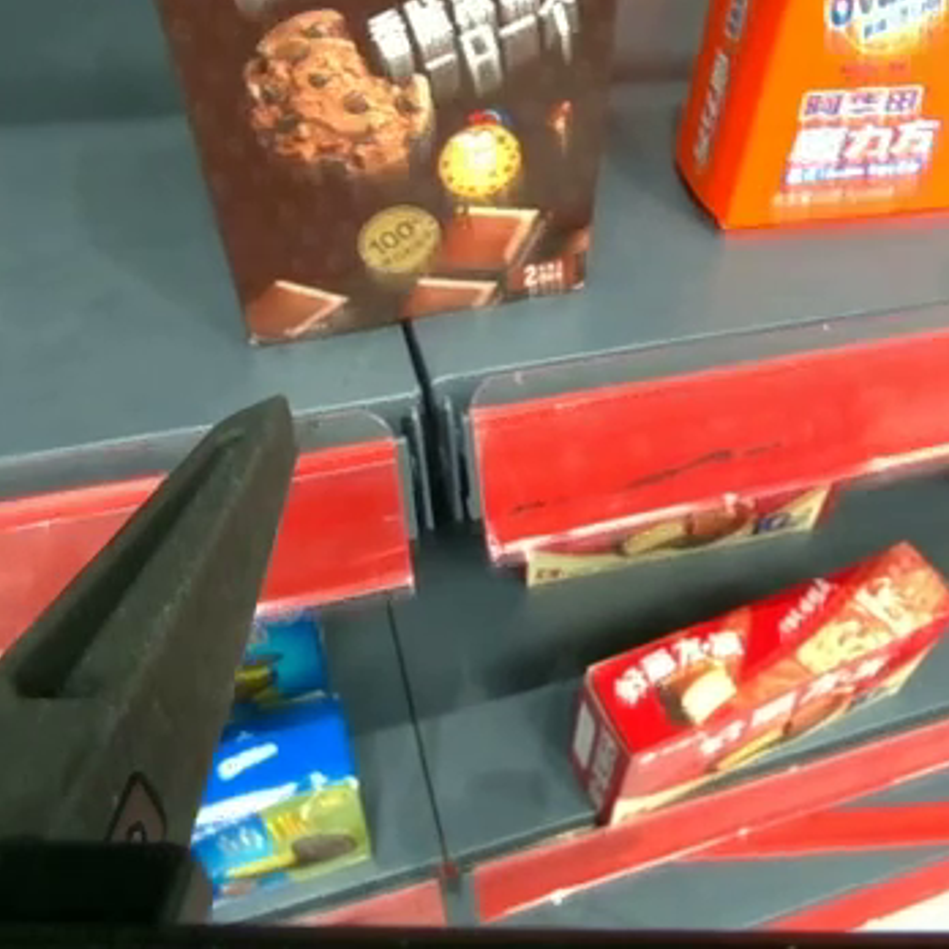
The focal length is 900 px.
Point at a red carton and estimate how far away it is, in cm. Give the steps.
Position in the image: (737, 685)
Edge pixels: (574, 760), (945, 581)
Size in the image = √((945 − 574)² + (760 − 581)²) = 412 px
Physical size ≈ 24.4 cm
Distance from the camera = focal length × physical size / size in the image = 900 × 24.4 / 412 = 53.3 cm
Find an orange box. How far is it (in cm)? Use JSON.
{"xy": [914, 88], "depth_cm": 24.0}
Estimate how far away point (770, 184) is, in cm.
25.2
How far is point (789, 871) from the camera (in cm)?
65.4
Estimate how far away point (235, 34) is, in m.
0.164
